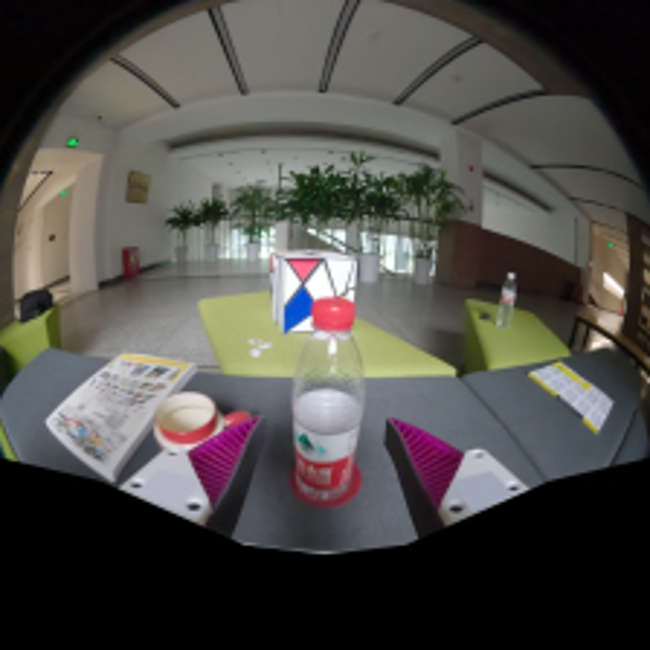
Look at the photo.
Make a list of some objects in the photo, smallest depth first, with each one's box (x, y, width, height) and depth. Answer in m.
plastic bottle: [293, 299, 73, 206]; 0.188 m
red and white cup: [154, 392, 98, 61]; 0.238 m
red coaster: [290, 464, 73, 44]; 0.269 m
white patterned box: [270, 250, 87, 84]; 0.650 m
green ottoman: [197, 293, 259, 84]; 0.697 m
green ottoman: [464, 299, 108, 72]; 0.743 m
plastic bottle: [496, 273, 21, 55]; 0.818 m
potted plant: [281, 165, 64, 76]; 3.064 m
potted plant: [400, 165, 64, 119]; 3.251 m
potted plant: [360, 171, 43, 110]; 3.272 m
framed picture: [125, 171, 26, 32]; 3.333 m
red fire extinguisher box: [122, 247, 17, 32]; 3.480 m
potted plant: [165, 200, 32, 64]; 4.807 m
potted plant: [197, 197, 32, 64]; 4.863 m
potted plant: [232, 183, 41, 78]; 5.070 m

